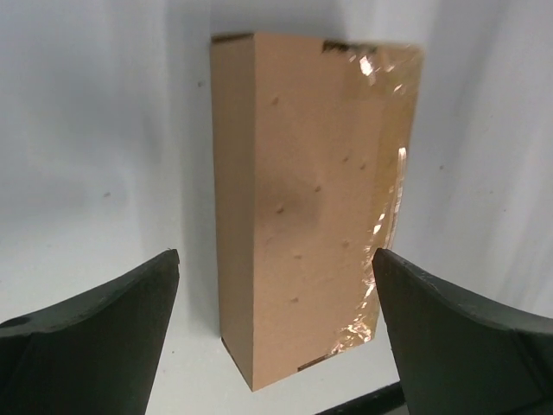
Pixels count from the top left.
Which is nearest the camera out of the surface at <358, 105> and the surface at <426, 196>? the surface at <358, 105>
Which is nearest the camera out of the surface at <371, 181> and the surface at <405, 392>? the surface at <405, 392>
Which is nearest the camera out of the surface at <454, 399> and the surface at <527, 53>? the surface at <454, 399>
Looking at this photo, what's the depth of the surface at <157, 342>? approximately 12.3 centimetres
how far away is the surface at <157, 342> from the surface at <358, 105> approximately 13.3 centimetres
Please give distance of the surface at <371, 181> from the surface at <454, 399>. approximately 11.6 centimetres
